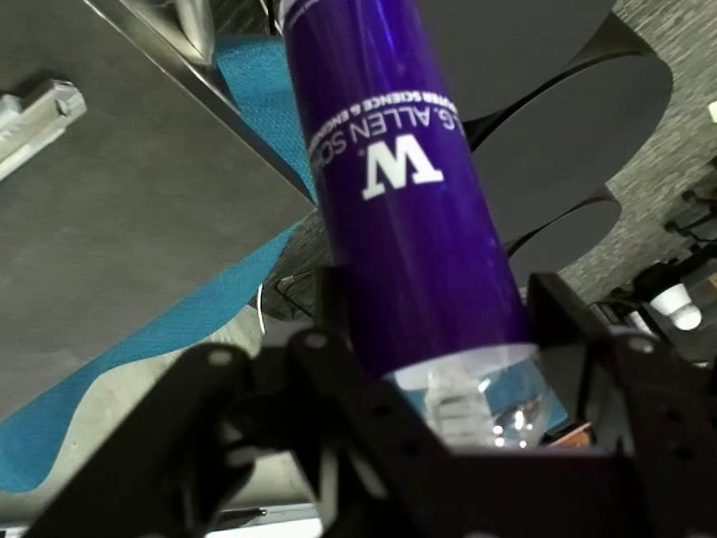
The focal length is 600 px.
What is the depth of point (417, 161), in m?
0.155
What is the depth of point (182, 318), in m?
1.265
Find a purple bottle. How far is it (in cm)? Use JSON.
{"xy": [438, 325], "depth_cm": 13.7}
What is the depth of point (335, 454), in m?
0.099
